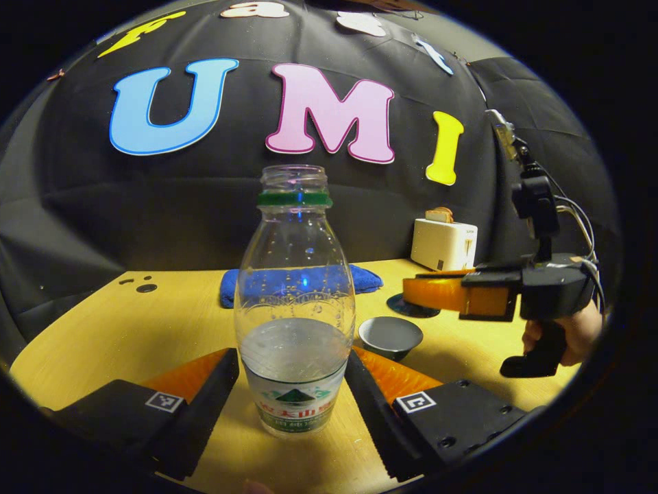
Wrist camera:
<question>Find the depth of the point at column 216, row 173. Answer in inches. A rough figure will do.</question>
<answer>16 in.</answer>
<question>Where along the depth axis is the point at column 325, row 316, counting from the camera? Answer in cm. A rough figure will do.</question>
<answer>10 cm.</answer>
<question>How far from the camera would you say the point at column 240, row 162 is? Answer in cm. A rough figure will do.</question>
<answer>42 cm.</answer>
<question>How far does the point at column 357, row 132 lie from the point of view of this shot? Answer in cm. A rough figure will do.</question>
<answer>50 cm.</answer>
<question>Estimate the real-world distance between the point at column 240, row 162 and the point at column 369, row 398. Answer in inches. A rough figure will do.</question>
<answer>19 in.</answer>
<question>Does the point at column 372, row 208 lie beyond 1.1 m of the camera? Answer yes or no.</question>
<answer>No.</answer>
